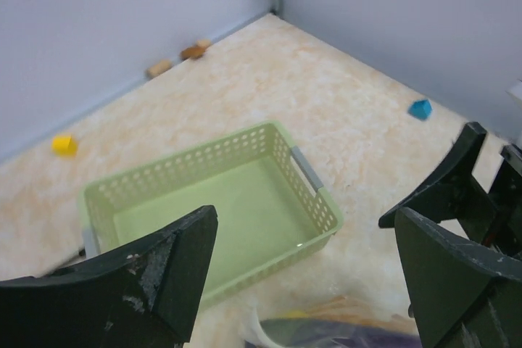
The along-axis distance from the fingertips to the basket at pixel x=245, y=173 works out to 26.5 centimeters.
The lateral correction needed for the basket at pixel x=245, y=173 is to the left.
